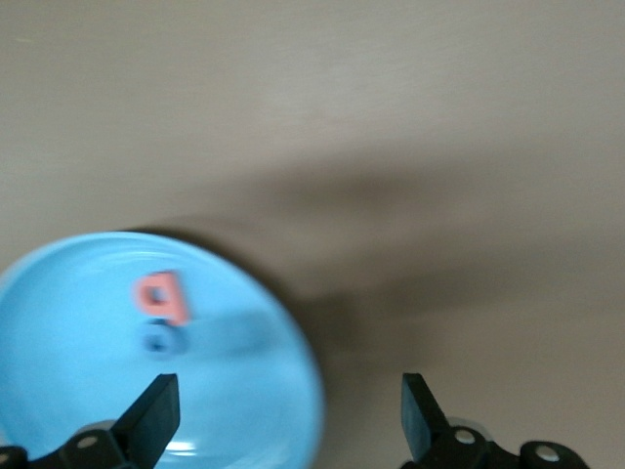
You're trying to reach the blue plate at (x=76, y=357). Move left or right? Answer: left
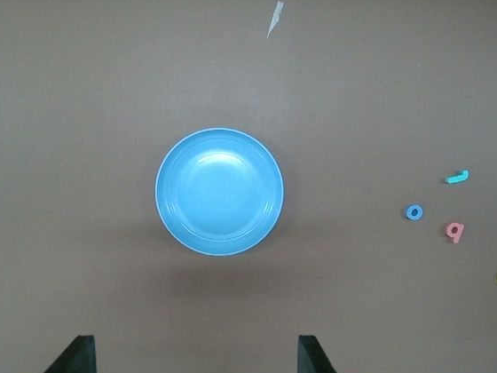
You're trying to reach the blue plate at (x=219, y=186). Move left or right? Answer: right
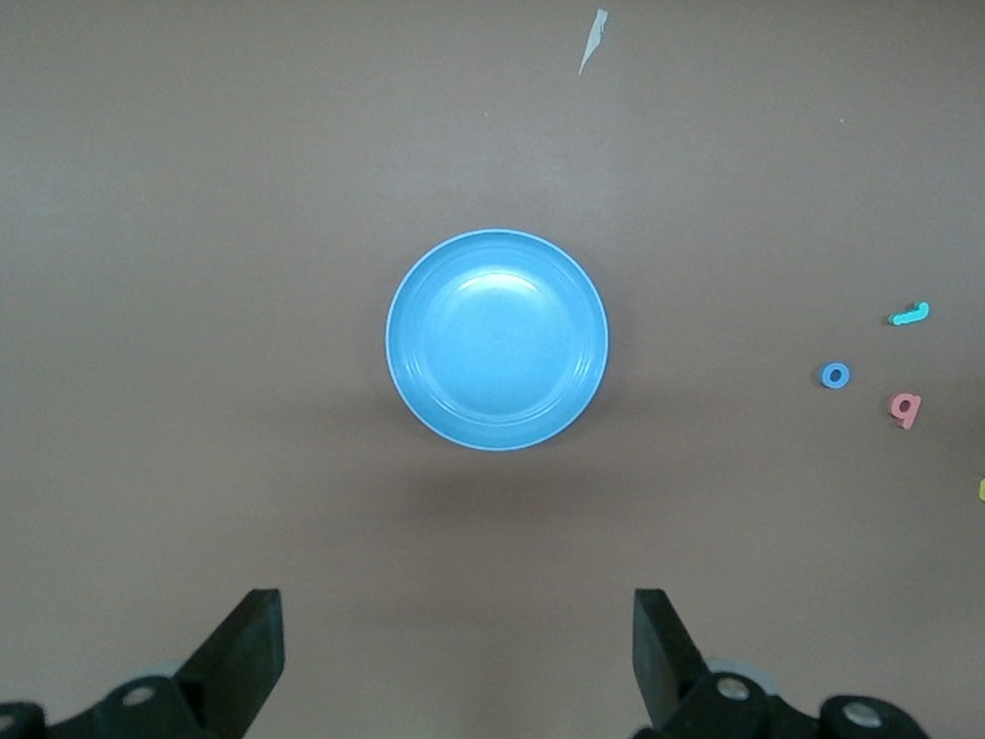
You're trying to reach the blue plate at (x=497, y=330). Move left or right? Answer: right
